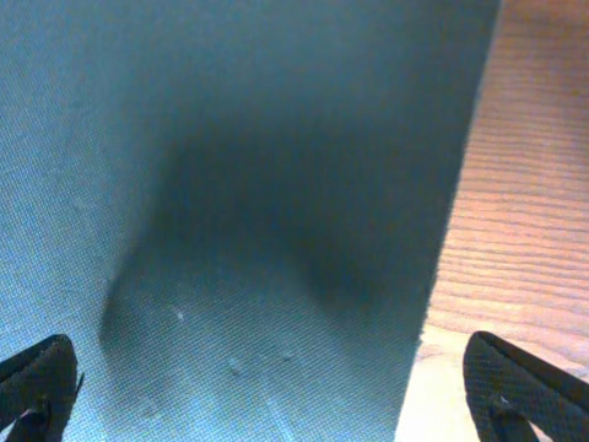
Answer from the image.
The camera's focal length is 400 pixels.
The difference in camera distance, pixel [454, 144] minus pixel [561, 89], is -9.1 cm.
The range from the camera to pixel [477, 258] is 22.4 cm.
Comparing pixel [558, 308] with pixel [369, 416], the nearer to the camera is pixel [369, 416].
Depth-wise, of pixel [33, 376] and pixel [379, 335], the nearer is pixel [33, 376].
